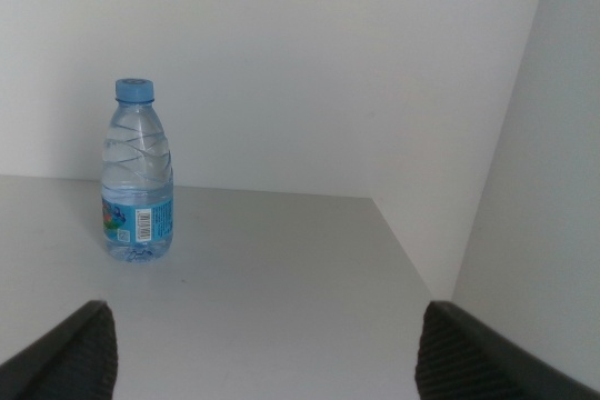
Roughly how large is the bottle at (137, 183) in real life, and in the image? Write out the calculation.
Physical span: about 17.2 cm
Edges: (137, 79), (137, 261)
Span in the image = 261 - 79 = 182 px
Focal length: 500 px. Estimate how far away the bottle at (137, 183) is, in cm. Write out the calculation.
Depth = focal length * physical span / span in the image = 500 * 17.2 / 182 = 47.3 cm
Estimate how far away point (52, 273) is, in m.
0.459
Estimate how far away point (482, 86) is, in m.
0.619
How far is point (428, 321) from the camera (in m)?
0.112
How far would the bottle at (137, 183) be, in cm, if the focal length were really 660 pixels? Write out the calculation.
Depth = focal length * physical span / span in the image = 660 * 17.2 / 182 = 62.4 cm
